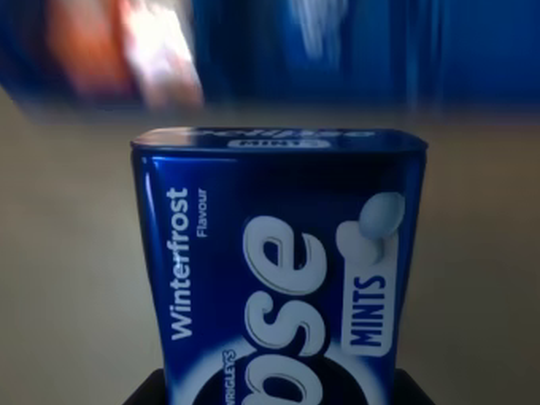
Query: What is the depth value of the point at (x=485, y=369)? Write numbers in words.
Result: twenty-eight centimetres
Query: From this vantage point, how far off is the point at (x=366, y=5)? Write numbers in words.
Result: twenty-eight centimetres
Query: How far is it from the point at (x=366, y=5) over to the point at (x=485, y=369)? Write numbers in words.
Result: twenty-one centimetres
Query: If you measured straight from the point at (x=69, y=37) to the point at (x=13, y=321) with a ruler, what would you get? Write numbers in words.
Result: sixteen centimetres
